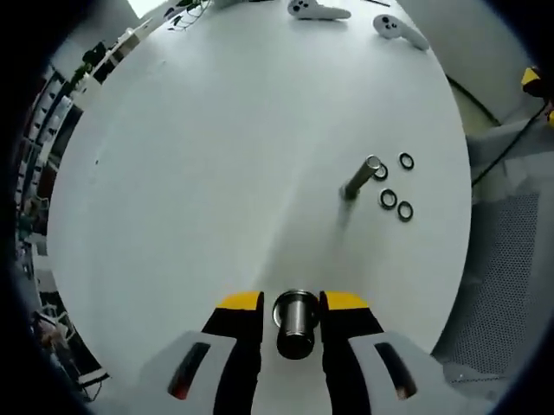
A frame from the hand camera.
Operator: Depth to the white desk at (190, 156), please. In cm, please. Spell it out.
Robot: seventeen centimetres
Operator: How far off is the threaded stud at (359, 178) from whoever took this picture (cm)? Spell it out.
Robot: eleven centimetres
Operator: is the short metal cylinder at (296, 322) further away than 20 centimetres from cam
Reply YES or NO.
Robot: NO
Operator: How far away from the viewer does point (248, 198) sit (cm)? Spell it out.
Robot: sixteen centimetres
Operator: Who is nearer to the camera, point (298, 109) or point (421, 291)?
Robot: point (421, 291)
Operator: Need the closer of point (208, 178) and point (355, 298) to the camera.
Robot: point (355, 298)
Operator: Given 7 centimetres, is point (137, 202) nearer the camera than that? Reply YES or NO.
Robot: NO
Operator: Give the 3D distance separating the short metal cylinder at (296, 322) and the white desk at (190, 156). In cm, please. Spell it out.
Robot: eighteen centimetres
